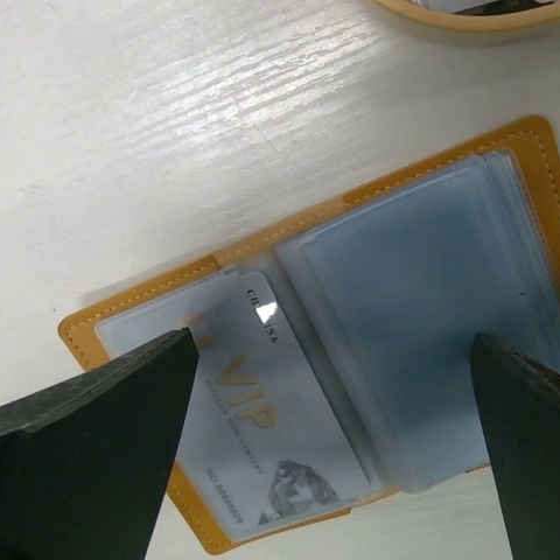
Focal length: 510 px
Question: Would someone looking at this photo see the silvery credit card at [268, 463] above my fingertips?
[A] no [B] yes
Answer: [A] no

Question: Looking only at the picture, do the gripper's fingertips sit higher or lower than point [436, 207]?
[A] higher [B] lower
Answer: [B] lower

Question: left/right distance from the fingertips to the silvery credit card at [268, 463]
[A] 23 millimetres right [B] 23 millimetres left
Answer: [B] 23 millimetres left

